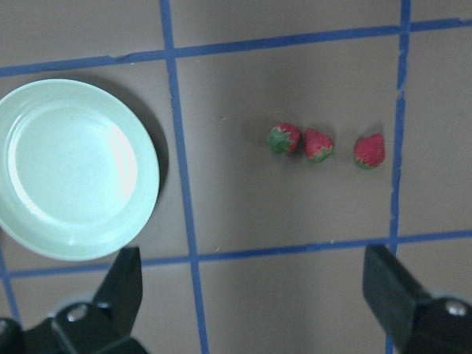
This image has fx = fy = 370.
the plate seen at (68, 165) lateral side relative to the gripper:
Left.
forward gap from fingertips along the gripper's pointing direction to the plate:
10 inches.
